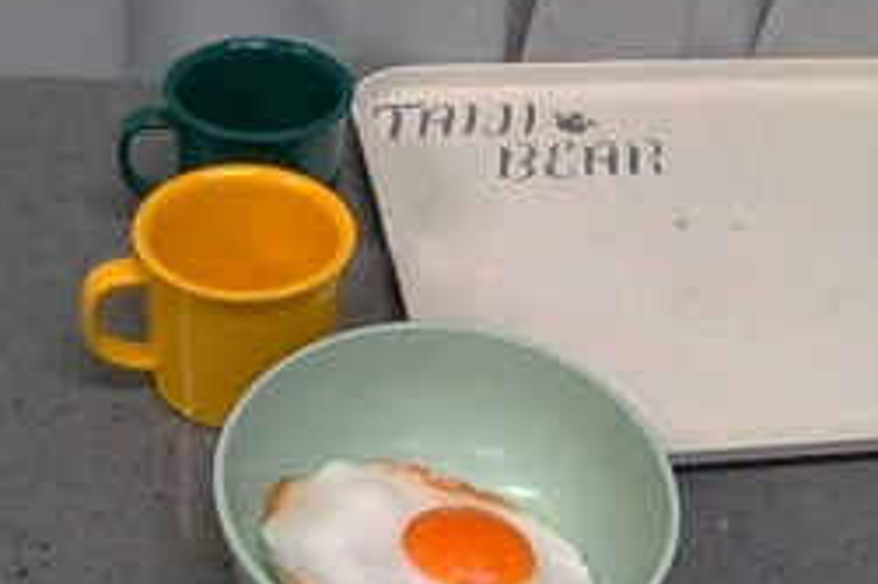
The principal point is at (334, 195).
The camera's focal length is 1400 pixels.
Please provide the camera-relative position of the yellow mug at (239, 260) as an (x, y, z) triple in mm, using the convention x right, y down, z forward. [-34, 24, 512]
